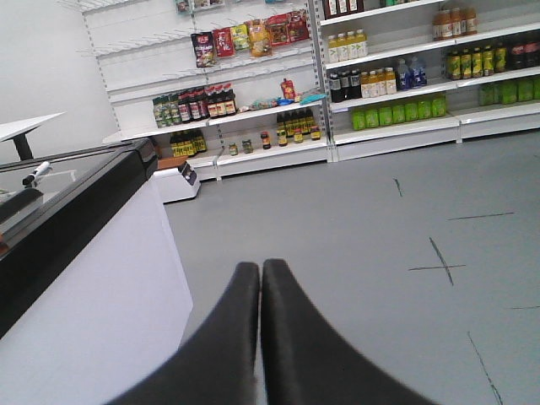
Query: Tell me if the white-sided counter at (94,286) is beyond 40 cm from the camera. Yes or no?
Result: Yes.
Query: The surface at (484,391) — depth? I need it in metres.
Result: 1.161
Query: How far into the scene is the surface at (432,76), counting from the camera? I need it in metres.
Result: 3.367
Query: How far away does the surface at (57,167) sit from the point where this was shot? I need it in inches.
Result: 39.5
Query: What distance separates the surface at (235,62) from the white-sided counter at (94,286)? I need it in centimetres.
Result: 299.6
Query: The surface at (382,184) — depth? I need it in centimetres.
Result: 265.0
